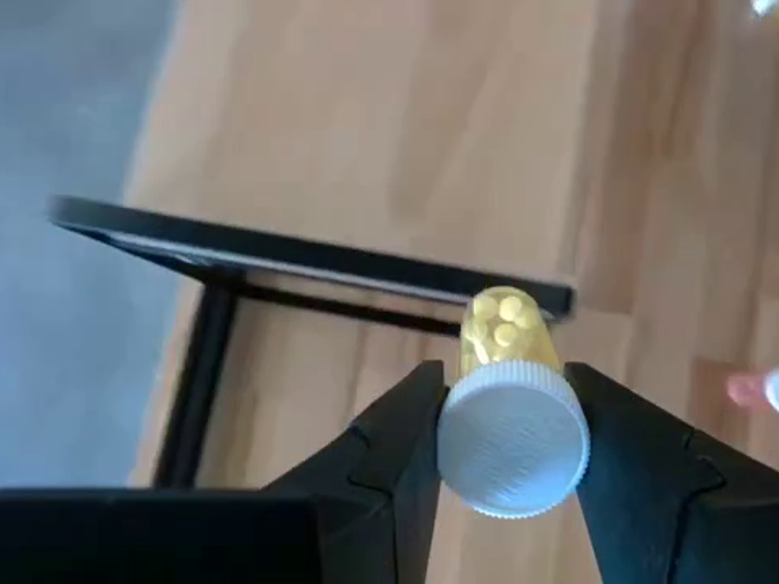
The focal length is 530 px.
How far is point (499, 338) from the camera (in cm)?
10.3
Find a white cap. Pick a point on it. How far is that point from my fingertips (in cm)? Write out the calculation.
Where the fingertips would meet: pixel (512, 387), depth ~ 11.0 cm
White cap: pixel (513, 435), depth ~ 8.3 cm
Ahead = object depth - fingertip depth = 8.3 - 11.0 = -2.7 cm
Right of the fingertips ~ -0.2 cm
Down from the fingertips ~ 0.3 cm
Straight-line distance = sqrt(ahead**2 + right**2 + down**2) = sqrt((-2.7)**2 + (-0.2)**2 + 0.3**2) = 2.7 cm
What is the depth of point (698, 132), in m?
0.386
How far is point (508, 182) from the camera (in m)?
0.228
